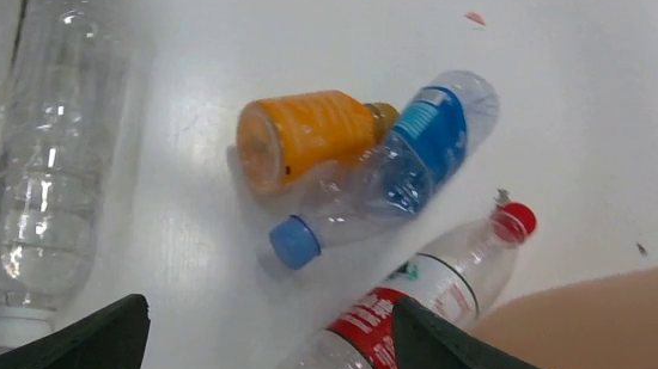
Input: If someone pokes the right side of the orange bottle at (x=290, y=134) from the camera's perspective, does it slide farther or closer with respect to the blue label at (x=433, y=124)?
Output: farther
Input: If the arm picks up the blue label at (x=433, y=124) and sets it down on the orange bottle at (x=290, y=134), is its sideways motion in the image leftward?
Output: yes
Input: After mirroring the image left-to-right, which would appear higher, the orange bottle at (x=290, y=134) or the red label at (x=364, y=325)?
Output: the orange bottle
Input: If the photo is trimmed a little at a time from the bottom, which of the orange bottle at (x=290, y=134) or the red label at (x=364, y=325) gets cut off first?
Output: the red label
